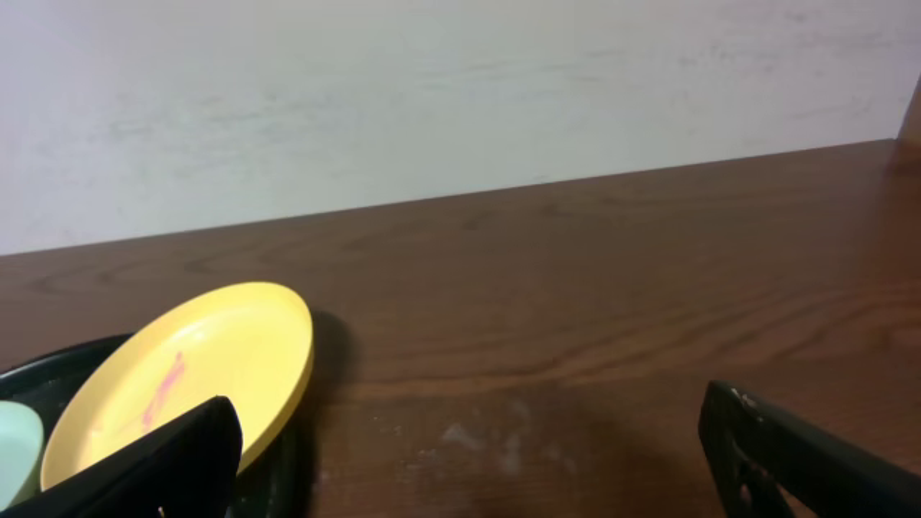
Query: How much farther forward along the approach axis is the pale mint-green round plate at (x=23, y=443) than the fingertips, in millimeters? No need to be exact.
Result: 168 millimeters
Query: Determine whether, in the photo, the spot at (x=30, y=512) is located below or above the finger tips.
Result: Below
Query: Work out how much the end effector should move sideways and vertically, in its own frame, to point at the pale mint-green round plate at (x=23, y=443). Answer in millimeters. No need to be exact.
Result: Left: 306 millimeters, then down: 184 millimeters
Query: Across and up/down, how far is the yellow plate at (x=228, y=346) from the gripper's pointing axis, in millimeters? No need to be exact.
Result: Left: 183 millimeters, then down: 146 millimeters
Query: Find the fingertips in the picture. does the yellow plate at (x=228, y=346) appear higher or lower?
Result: Higher
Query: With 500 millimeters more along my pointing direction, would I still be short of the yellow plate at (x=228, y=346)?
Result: No
